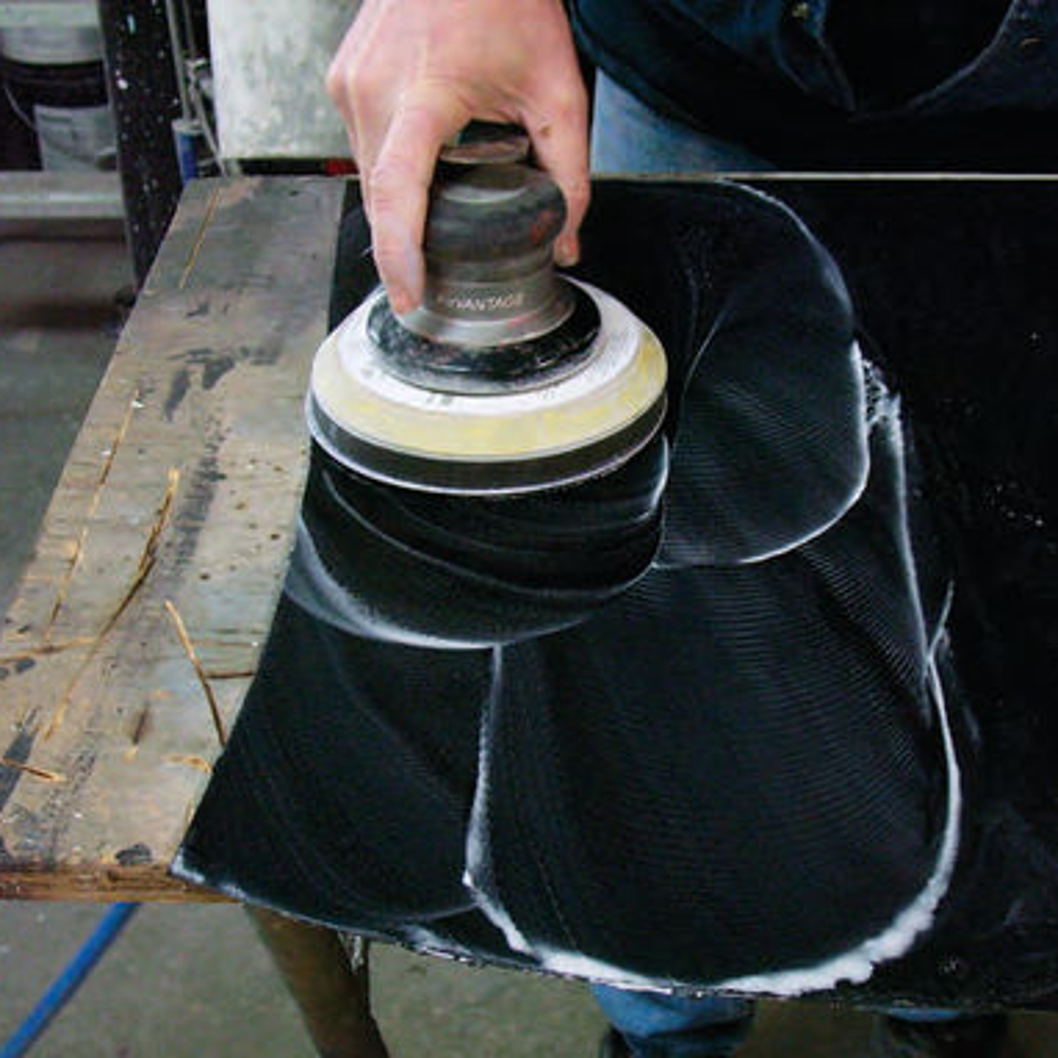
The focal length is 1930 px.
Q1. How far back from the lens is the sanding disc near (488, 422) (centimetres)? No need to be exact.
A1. approx. 80 cm

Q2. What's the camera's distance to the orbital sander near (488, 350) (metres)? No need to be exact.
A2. approx. 0.82 m

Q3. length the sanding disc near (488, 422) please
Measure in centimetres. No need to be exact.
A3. approx. 15 cm

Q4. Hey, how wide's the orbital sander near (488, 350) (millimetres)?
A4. approx. 153 mm

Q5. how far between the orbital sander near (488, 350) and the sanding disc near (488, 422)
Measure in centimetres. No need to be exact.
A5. approx. 4 cm

